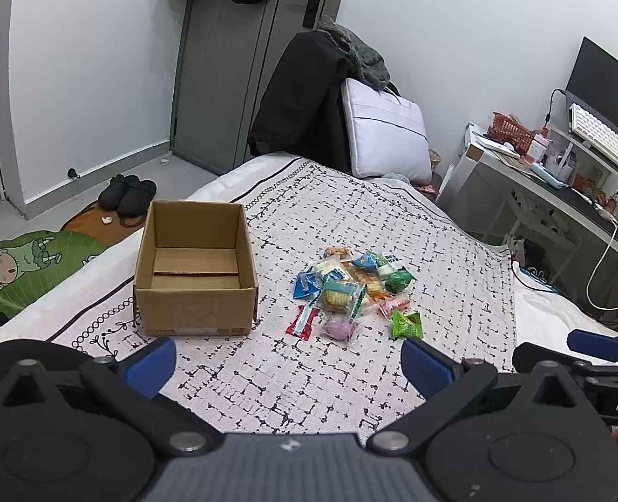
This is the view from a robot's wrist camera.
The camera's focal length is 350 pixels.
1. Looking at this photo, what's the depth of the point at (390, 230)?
76.6 cm
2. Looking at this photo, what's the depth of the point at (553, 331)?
63.2 cm
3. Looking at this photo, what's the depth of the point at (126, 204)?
126.3 cm
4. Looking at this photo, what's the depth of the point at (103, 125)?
129.1 cm
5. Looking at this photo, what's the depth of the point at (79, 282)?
44.9 cm
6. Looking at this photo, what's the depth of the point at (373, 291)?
56.6 cm
